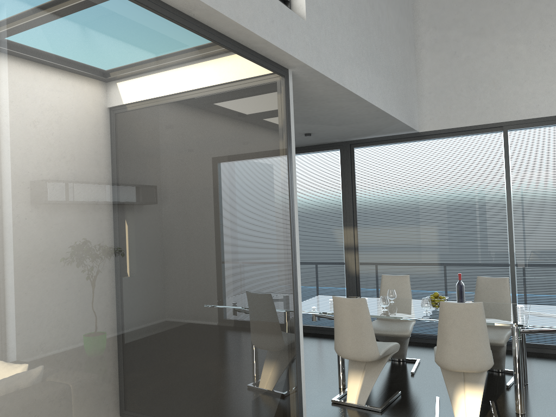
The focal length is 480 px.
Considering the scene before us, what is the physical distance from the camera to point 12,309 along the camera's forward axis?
1.56 meters

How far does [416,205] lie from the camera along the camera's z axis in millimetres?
6216

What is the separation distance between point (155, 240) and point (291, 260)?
1.32 m

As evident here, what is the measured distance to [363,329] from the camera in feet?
13.5

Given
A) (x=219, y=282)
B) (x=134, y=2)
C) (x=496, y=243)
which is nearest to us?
(x=134, y=2)

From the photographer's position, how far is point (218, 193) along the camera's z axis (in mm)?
2573

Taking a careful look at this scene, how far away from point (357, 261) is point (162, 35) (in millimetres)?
4924

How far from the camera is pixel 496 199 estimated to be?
19.0 ft

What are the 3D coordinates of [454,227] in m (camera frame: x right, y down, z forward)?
(2.20, 0.23, 6.02)

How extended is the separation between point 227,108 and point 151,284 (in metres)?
1.09

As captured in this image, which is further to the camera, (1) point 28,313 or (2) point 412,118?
(2) point 412,118

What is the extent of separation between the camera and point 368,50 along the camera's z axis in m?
4.48

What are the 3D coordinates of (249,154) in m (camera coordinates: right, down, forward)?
(-0.17, -0.32, 2.87)

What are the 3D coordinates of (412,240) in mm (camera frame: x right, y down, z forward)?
(1749, 420, 6267)

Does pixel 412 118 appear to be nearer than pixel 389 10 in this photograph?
No

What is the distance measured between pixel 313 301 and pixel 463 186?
239cm

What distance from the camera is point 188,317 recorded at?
7.60 ft

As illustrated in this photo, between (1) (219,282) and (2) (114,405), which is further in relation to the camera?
(1) (219,282)

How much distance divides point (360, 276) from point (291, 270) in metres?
3.54

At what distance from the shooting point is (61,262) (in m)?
1.72

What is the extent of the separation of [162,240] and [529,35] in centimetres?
529

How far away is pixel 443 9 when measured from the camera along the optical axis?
19.8 ft

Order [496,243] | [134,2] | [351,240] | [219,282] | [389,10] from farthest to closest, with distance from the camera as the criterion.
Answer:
[351,240] → [496,243] → [389,10] → [219,282] → [134,2]
